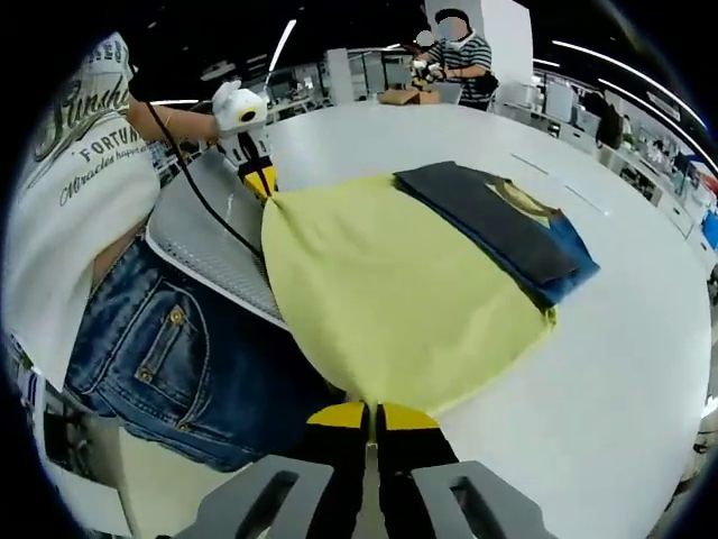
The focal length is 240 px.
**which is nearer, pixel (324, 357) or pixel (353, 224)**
pixel (324, 357)

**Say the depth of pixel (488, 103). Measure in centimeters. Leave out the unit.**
109.4

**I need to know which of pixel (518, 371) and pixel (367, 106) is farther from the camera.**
pixel (367, 106)

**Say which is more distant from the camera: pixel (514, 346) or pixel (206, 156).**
pixel (206, 156)

